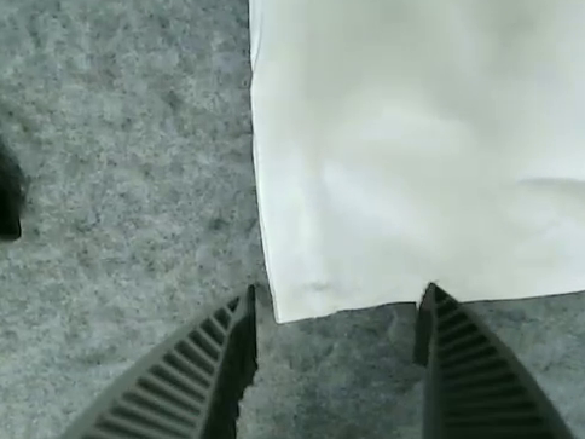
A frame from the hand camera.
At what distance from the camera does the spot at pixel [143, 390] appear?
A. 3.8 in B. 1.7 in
A
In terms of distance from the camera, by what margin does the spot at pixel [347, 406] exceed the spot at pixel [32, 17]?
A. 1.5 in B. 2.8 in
B
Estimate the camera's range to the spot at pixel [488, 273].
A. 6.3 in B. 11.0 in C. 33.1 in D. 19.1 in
A
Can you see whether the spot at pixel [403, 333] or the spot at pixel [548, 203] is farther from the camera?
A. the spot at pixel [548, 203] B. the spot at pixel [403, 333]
B
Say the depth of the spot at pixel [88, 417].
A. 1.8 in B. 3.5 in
B
